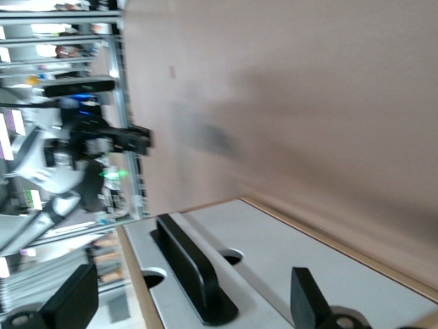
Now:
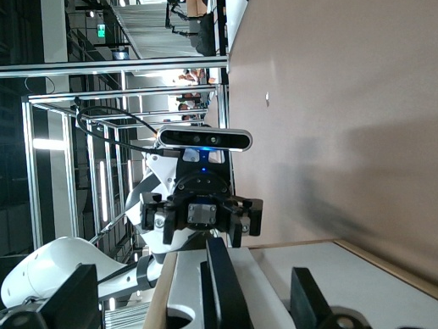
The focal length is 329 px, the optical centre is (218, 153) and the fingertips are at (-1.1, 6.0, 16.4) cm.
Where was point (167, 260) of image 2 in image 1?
[118, 232]
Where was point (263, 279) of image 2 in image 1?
[201, 238]
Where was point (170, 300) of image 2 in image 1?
[142, 265]
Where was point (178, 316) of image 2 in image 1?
[150, 275]
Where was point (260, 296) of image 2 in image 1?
[206, 253]
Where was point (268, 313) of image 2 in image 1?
[217, 266]
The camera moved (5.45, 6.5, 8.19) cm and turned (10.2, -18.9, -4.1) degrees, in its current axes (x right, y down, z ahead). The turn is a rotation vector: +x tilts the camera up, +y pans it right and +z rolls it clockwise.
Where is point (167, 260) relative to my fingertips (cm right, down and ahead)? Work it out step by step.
In image 1: (118, 232)
Lens distortion: small
Corrected for the turn = (118, 232) rotated by (-10.2, 18.9, 4.1) degrees = (220, 289)
Shift in x = 220 - 167 = 53 px
Pixels from centre = 220 - 218 = 2 px
Depth = (focal length * move right - pixels from centre * move ahead) / shift = (329 * 5.45 - 2 * 8.19) / 53 = (1793.05 - 16.38) / 53 = 1776.67 / 53 = 33.5 cm
Right of the camera = (x - centre x) * depth / focal length = (167 - 218) * 33.5 / 329 = -5.2 cm
Down from the camera = (y - centre y) * depth / focal length = (260 - 153) * 33.5 / 329 = 10.9 cm
From the fingertips = (right, down, depth) - fingertips = (-5.2, 10.9, 33.5) - (-1.1, 6.0, 16.4) = (-4.1, 4.9, 17.1) cm
If I closed now, would that point be between the fingertips? no
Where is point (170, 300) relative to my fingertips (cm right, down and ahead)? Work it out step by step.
In image 1: (142, 265)
Lens distortion: small
Corrected for the turn = (142, 265) rotated by (-10.2, 18.9, 4.1) degrees = (240, 329)
Shift in x = 240 - 170 = 70 px
Pixels from centre = 240 - 218 = 22 px
Depth = (focal length * move right - pixels from centre * move ahead) / shift = (329 * 5.45 - 22 * 8.19) / 70 = (1793.05 - 180.18) / 70 = 1612.87 / 70 = 23.0 cm
Right of the camera = (x - centre x) * depth / focal length = (170 - 218) * 23.0 / 329 = -3.4 cm
Down from the camera = (y - centre y) * depth / focal length = (300 - 153) * 23.0 / 329 = 10.3 cm
From the fingertips = (right, down, depth) - fingertips = (-3.4, 10.3, 23.0) - (-1.1, 6.0, 16.4) = (-2.3, 4.3, 6.6) cm
If I closed now, would that point be between the fingertips? no
